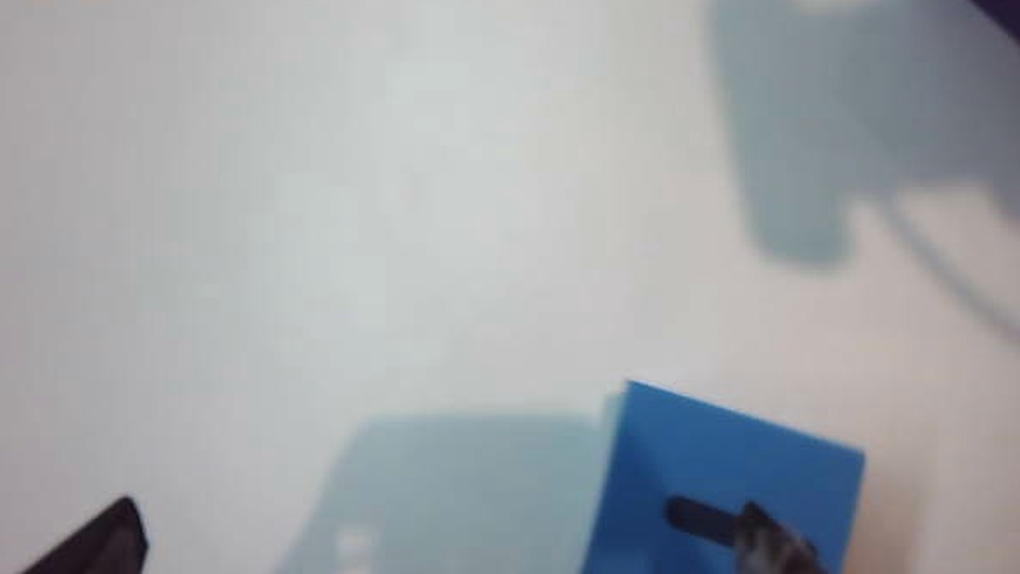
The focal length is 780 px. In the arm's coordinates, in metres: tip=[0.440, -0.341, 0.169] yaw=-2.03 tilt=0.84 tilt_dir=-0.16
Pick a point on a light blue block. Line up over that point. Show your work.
Light blue block: at (721, 509)
Going straight down, the gripper lands at: (584, 496)
Offset right in the image ≈ 0.028 m
Offset up in the image ≈ -0.001 m
Image right, in the arm's axes = (cos(yaw), sin(yaw)) = (cos(-2.03), sin(-2.03)) = (-0.443, -0.896)
Image up, in the arm's axes = (-sin(yaw), cos(yaw)) = (0.896, -0.443)
Move = offset right × image right + offset up × image up = 0.028 × (-0.443, -0.896) + (-0.001) × (0.896, -0.443) = (-0.013, -0.025) m
New position = tip + move = (0.440, -0.341) + (-0.013, -0.025) = (0.427, -0.366) m
Length of the move = √((-0.013)² + (-0.025)²) = 0.028 m
Lined up before moving (within 0.02 m)? 0.028 ≥ 0.02, so no
